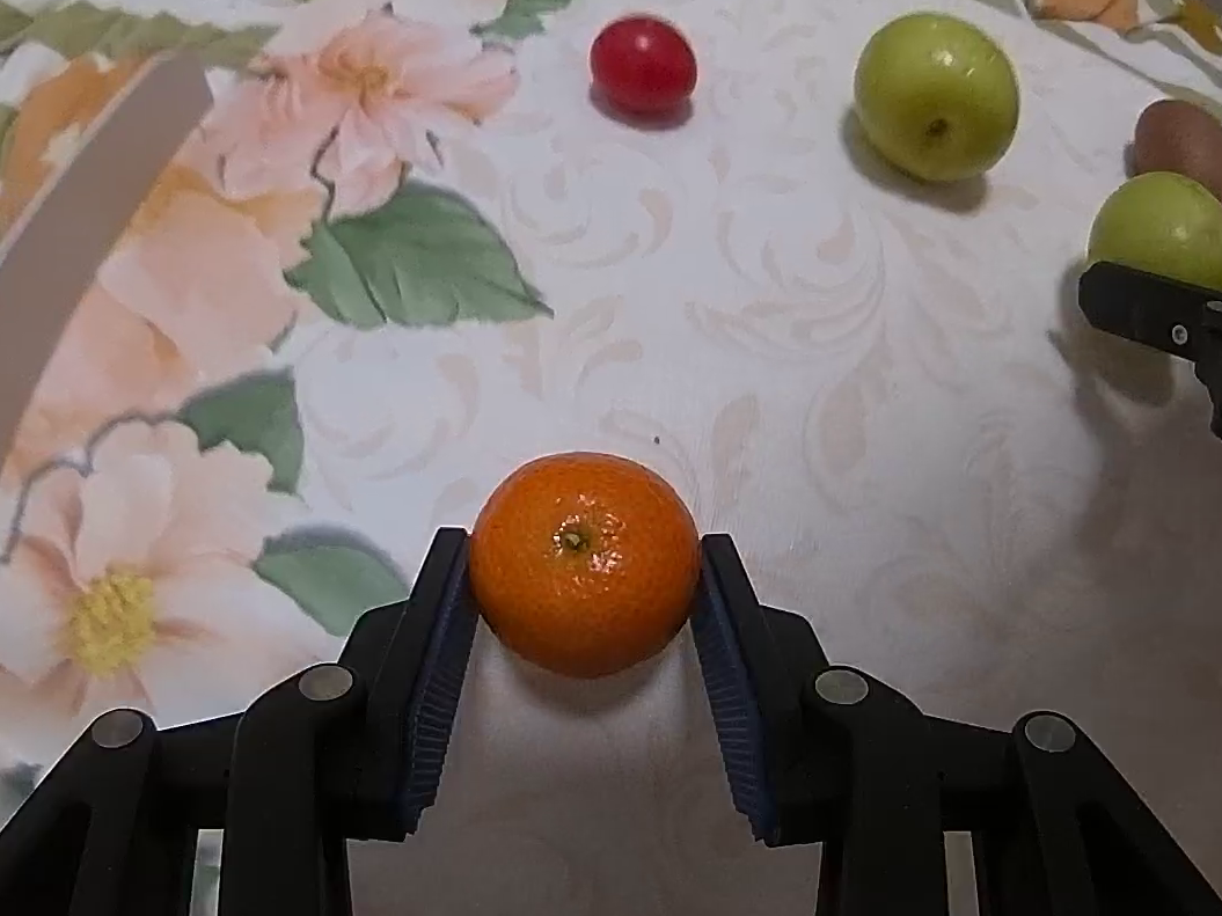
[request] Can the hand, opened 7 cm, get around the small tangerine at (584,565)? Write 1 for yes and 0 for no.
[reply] 1
